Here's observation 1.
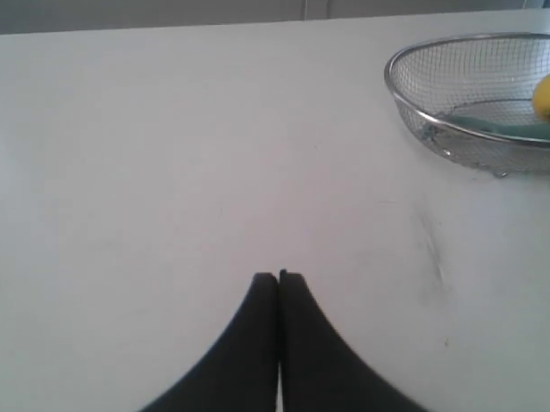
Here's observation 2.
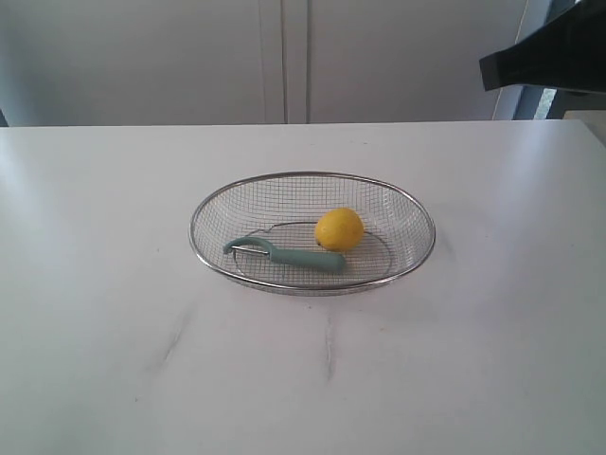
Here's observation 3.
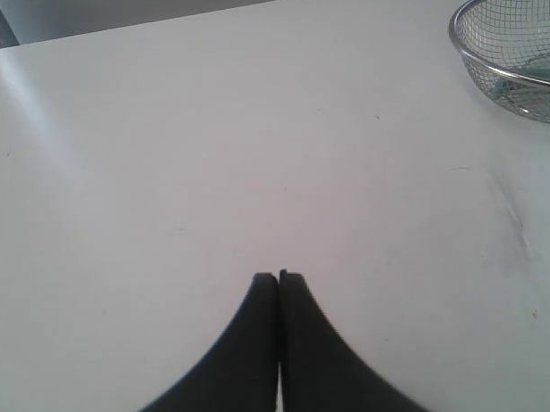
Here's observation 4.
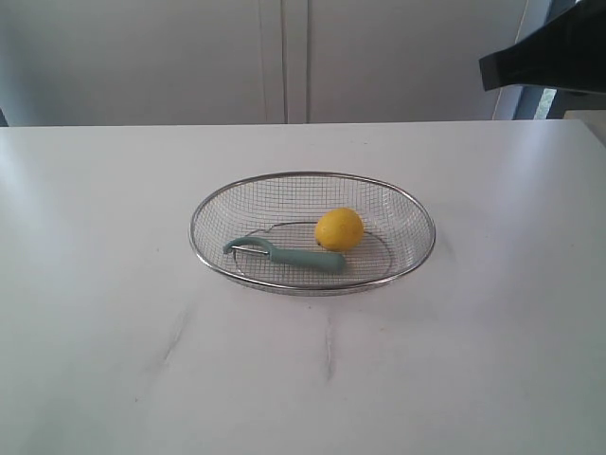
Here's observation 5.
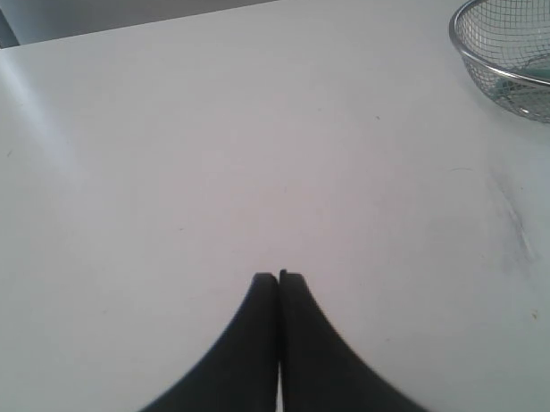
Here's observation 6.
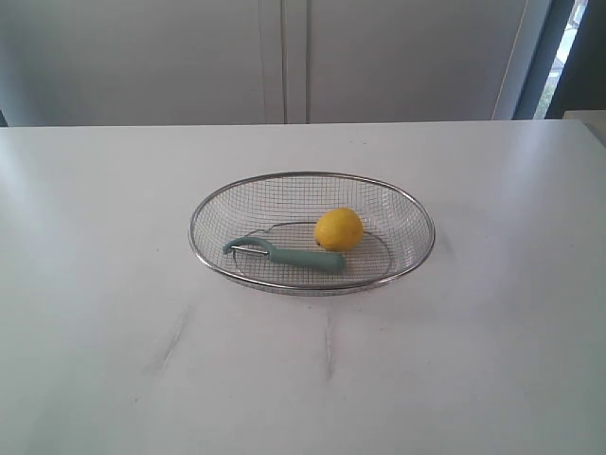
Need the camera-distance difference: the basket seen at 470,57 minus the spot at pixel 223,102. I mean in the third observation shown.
-11.2 centimeters
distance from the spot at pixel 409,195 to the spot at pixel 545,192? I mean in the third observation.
9.0 centimeters
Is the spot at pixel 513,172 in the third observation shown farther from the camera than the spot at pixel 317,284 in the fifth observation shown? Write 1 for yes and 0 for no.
1
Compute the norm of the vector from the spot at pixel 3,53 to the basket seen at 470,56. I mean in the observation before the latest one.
62.7 centimeters
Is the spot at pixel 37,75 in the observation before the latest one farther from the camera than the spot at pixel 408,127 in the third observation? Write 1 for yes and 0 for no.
1
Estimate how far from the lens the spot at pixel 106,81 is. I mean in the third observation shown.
52.3 centimeters
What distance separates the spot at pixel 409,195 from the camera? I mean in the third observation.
32.4 centimeters
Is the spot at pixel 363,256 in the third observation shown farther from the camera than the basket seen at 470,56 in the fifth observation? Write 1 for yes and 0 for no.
0
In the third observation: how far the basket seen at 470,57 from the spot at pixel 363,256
18.5 centimeters
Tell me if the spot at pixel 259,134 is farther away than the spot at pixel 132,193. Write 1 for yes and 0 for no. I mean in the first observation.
1
